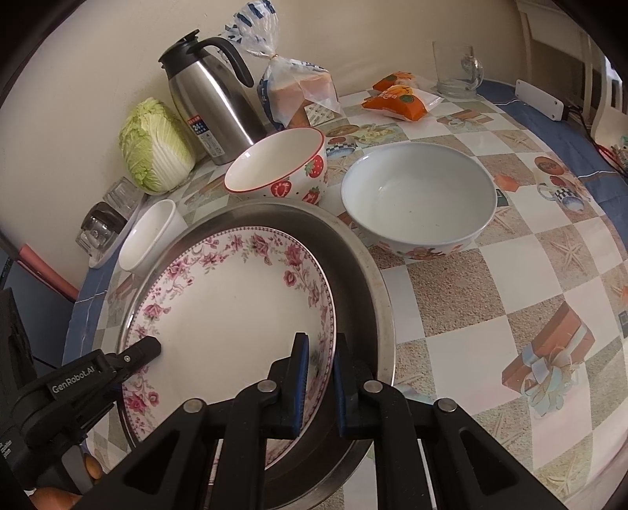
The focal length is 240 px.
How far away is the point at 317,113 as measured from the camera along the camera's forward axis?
0.334 meters

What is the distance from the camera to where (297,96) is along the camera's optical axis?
292 millimetres

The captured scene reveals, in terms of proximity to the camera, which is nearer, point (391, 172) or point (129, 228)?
point (391, 172)

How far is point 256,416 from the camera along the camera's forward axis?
0.064 meters

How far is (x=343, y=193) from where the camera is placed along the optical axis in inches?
6.38

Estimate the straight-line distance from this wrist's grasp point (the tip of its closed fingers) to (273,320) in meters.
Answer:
0.041

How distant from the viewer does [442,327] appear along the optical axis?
0.149 metres

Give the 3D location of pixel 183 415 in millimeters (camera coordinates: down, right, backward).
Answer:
(46, -44, -61)

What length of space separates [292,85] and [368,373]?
0.382m

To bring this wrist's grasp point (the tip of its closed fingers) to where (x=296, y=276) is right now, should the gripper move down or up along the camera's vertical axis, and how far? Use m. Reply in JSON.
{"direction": "up", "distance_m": 0.037}

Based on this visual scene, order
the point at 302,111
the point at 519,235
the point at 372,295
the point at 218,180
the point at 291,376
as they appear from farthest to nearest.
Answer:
1. the point at 218,180
2. the point at 302,111
3. the point at 519,235
4. the point at 372,295
5. the point at 291,376

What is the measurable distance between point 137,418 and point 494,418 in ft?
0.811

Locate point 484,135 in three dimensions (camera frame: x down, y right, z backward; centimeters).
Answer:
(-19.2, 22.6, -22.8)

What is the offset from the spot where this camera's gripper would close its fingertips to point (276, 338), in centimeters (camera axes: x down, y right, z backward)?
(0.3, -2.8, -2.0)

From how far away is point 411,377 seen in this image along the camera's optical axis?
0.457 ft

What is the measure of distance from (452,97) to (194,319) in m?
0.522

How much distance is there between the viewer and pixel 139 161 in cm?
32.9

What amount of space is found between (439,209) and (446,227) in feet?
0.059

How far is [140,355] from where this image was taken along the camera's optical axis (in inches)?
5.50

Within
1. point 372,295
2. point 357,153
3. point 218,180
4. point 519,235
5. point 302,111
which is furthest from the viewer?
point 218,180

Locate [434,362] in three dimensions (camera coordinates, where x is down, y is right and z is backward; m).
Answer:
(0.057, 0.077, -0.139)

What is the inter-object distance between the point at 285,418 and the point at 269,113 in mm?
408

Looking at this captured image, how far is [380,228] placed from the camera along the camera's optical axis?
182 millimetres

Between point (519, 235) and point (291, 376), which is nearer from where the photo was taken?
point (291, 376)

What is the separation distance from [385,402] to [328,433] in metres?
0.048

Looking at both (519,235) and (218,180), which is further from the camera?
(218,180)

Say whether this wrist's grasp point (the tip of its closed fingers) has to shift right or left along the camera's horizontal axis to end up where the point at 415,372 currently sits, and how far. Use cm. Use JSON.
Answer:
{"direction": "right", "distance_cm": 6.2}
